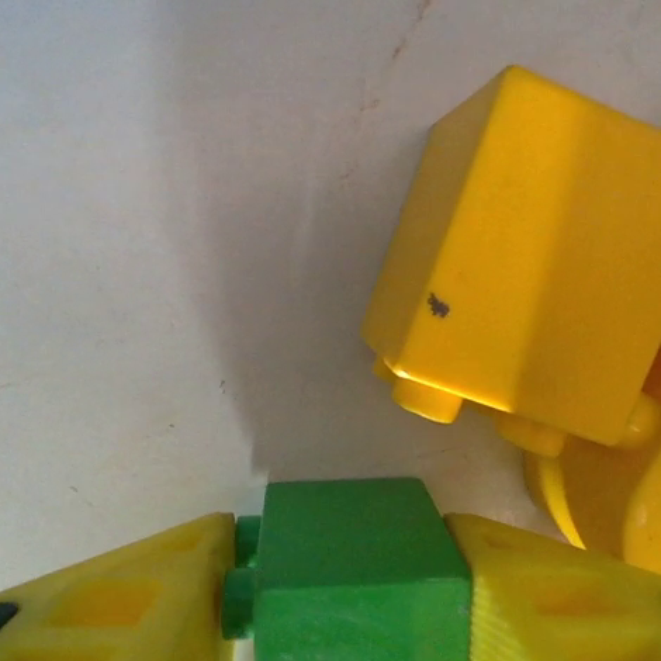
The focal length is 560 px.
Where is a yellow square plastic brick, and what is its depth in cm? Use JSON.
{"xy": [559, 214], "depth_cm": 6.5}
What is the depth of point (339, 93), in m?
0.090
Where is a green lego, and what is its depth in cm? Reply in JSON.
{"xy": [357, 584], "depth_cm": 7.1}
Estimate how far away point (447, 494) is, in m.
0.103
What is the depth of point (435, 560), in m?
0.076
